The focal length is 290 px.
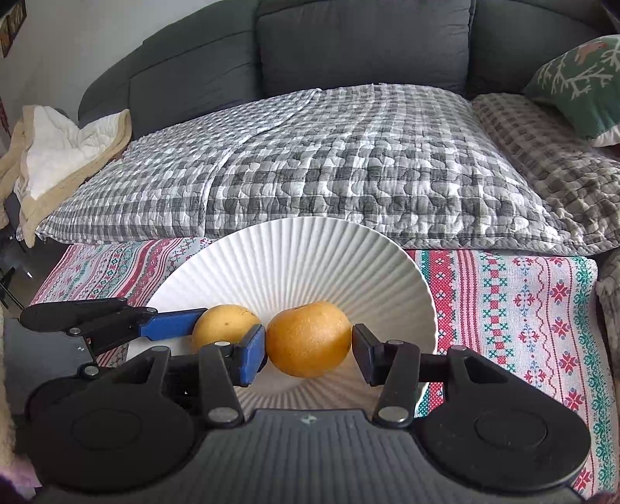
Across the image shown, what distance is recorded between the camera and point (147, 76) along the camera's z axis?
0.773 metres

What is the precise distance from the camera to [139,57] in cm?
77.5

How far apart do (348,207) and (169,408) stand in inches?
8.99

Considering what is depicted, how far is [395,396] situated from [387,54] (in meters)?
0.696

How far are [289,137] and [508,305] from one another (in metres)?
0.319

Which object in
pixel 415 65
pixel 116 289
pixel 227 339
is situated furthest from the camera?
pixel 415 65

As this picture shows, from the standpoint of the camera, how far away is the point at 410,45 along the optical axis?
0.481 m

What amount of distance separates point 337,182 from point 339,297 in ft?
0.385

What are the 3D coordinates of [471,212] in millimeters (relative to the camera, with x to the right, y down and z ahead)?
(134, -42, 207)

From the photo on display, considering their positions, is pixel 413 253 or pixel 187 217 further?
pixel 187 217

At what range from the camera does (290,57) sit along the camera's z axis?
60.8 centimetres

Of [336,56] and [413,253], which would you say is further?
[336,56]

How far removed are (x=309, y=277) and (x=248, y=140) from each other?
0.262 m

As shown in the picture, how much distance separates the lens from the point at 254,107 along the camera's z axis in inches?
23.96

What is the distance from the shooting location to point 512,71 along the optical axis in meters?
0.410

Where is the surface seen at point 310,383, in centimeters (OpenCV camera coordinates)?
(0.2, 7.5, 17.0)

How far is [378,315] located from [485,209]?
5.04 inches

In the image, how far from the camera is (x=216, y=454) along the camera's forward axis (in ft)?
0.142

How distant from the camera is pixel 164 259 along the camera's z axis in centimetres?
29.9

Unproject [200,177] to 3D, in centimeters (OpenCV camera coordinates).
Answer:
(-12.9, -10.4, 32.2)

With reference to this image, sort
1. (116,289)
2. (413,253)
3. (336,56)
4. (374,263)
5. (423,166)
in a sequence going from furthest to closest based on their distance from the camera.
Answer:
(336,56) → (116,289) → (423,166) → (413,253) → (374,263)

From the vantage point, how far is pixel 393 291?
0.576 feet

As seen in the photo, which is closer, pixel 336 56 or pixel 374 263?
pixel 374 263
